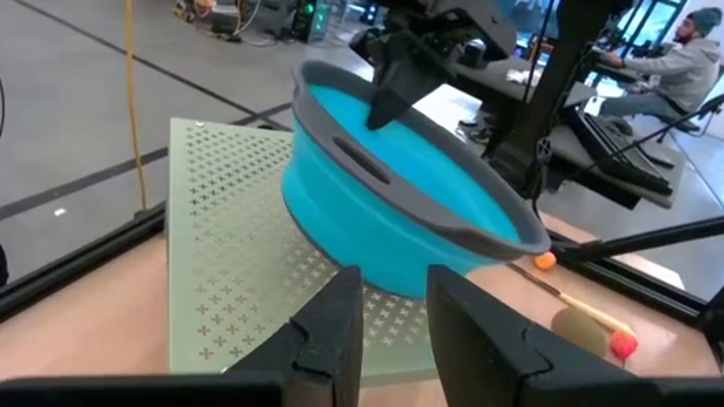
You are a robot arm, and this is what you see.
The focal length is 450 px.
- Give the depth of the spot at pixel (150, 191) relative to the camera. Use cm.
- 206.1 cm
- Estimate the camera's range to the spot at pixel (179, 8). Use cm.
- 474.3 cm
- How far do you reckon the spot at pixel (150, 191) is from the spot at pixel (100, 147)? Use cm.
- 46.0 cm
